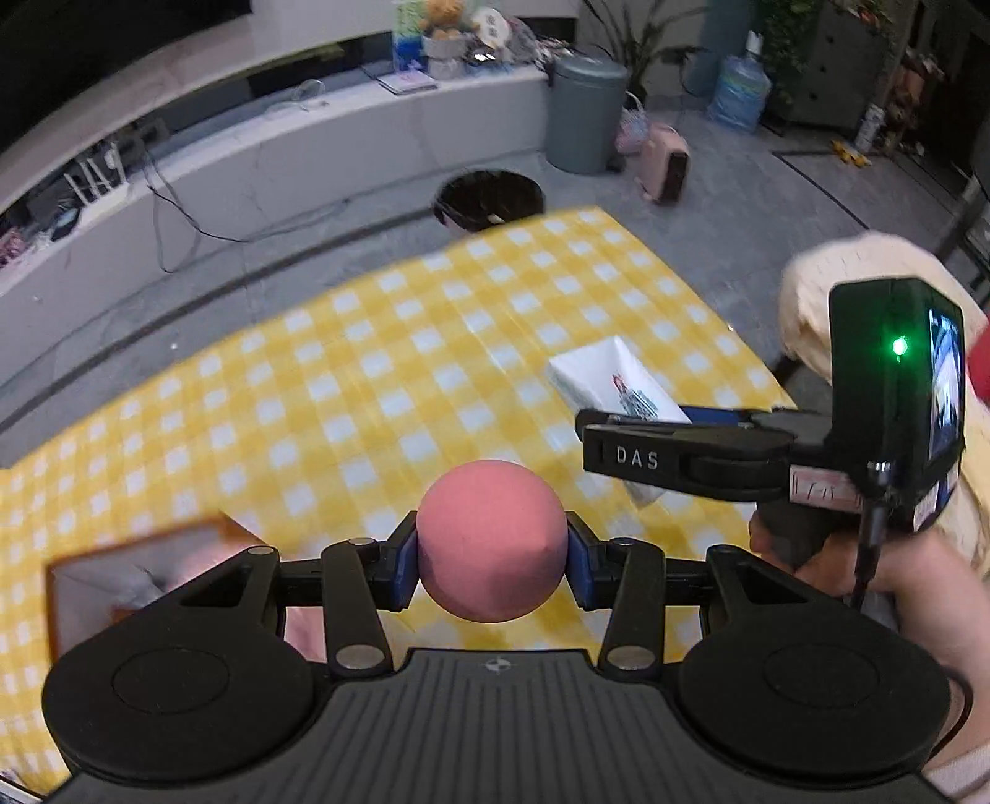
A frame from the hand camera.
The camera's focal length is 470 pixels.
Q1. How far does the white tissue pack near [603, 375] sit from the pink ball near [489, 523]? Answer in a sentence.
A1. The Euclidean distance from the pink ball near [489, 523] to the white tissue pack near [603, 375] measures 16.0 centimeters.

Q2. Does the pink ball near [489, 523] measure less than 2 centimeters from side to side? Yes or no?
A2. No

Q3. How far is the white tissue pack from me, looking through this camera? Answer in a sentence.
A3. The distance between the camera and the white tissue pack comes out to 25.3 centimeters.

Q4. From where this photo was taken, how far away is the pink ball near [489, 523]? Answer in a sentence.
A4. Seen from the camera, the pink ball near [489, 523] lies at a depth of 11.3 centimeters.

